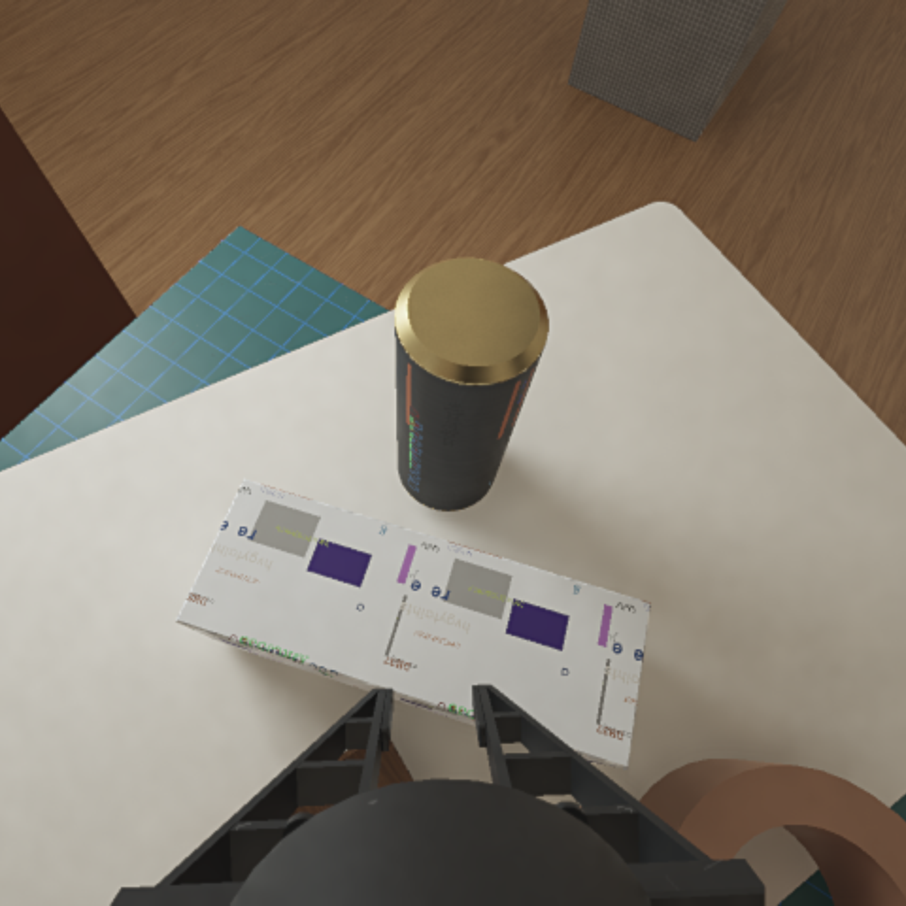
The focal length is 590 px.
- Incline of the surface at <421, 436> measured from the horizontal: 90 deg
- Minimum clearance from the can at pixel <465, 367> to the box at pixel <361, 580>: 0.033 m
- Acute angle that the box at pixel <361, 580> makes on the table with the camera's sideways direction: 16 deg
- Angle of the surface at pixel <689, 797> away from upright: 1 deg
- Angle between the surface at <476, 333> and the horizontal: 0 deg
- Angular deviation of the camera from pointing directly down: 25 deg
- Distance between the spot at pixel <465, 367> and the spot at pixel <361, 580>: 0.091 m
